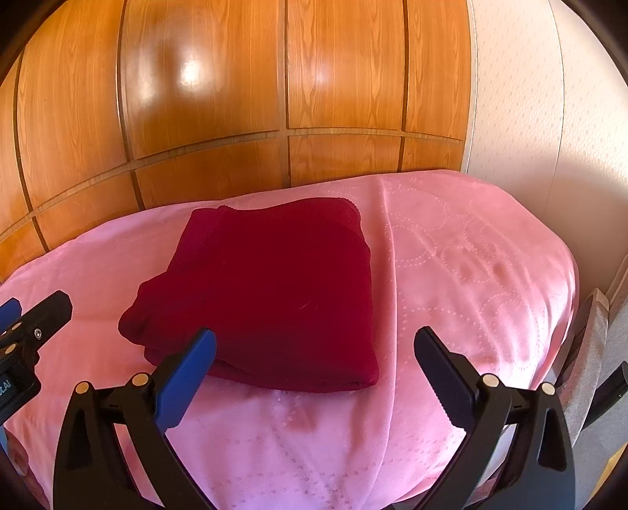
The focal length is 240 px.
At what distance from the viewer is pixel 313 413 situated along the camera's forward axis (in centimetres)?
15.4

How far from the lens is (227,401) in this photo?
15.7 centimetres

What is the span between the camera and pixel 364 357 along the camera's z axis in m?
0.15

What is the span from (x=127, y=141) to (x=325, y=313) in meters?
0.55

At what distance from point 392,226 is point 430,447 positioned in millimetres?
315

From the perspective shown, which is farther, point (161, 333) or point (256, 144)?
point (256, 144)

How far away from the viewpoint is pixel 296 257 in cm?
20.7

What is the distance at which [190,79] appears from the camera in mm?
344

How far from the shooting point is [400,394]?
0.17m

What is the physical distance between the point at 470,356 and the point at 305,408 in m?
0.16

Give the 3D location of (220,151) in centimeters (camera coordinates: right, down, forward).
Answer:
(-21.2, -25.0, 46.9)

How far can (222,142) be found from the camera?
46.1 cm

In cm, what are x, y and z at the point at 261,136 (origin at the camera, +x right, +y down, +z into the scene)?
(-12.3, -29.0, 49.0)

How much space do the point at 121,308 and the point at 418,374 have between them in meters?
0.34

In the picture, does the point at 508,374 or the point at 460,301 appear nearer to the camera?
the point at 508,374

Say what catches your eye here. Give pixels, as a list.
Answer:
- pale wall (548, 97)

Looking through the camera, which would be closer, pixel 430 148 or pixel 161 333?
pixel 161 333

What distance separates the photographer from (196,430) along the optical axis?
0.441ft
